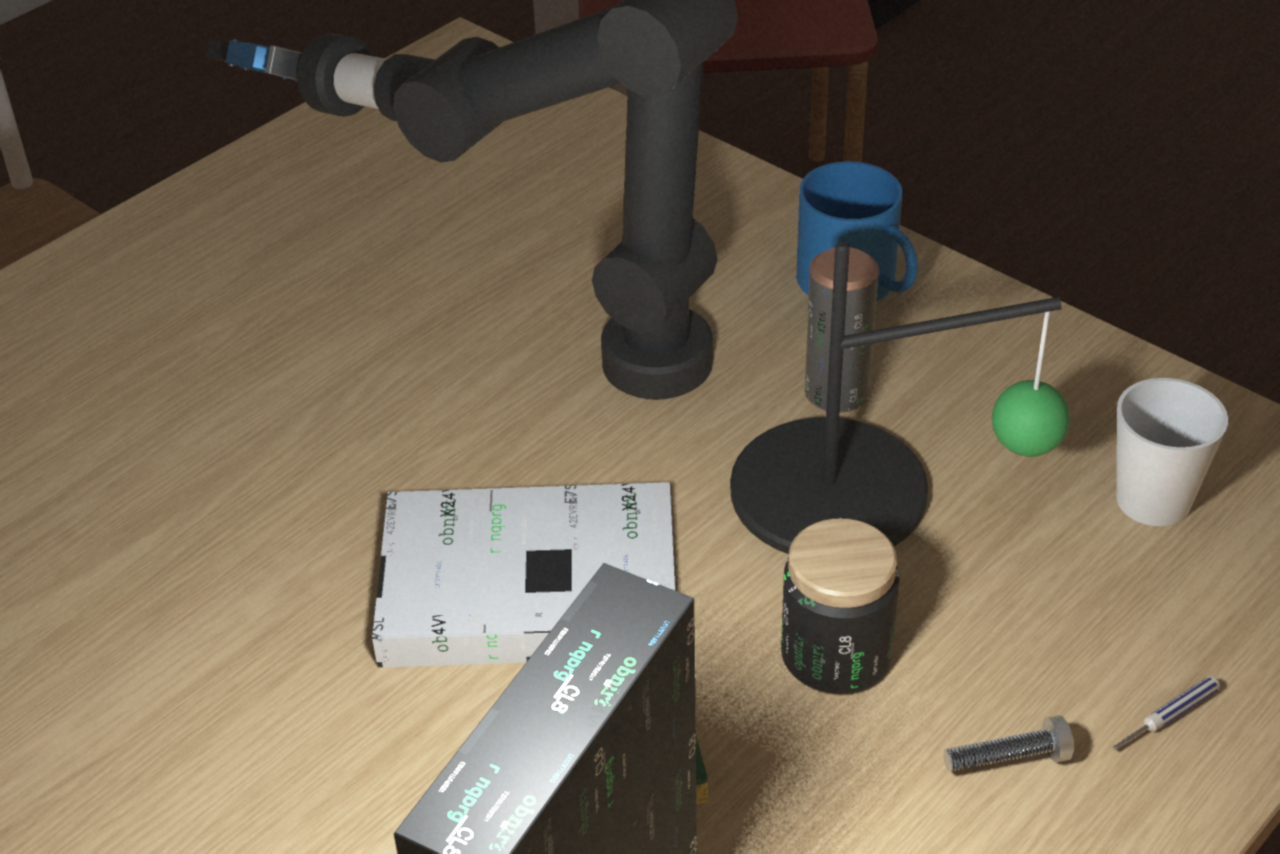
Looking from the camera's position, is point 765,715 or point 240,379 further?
point 240,379

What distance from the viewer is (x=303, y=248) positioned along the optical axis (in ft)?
5.655

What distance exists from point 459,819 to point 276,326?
0.835 m

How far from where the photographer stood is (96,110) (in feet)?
11.662

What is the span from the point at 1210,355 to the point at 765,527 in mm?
1731

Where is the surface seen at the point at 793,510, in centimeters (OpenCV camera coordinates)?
(11.6, 6.3, 143.9)

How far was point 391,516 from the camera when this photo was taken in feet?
4.659

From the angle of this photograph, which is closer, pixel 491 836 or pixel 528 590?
pixel 491 836

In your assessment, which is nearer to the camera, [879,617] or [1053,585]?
[879,617]

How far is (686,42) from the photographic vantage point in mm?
1324

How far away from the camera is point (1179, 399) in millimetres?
1429

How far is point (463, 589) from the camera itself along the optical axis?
136.3 cm

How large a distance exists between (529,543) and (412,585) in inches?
3.62

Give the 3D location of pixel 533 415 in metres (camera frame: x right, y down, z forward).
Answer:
(-0.087, -0.009, 1.548)

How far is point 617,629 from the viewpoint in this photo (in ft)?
3.182

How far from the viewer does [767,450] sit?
1489 mm

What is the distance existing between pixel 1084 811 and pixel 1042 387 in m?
0.314
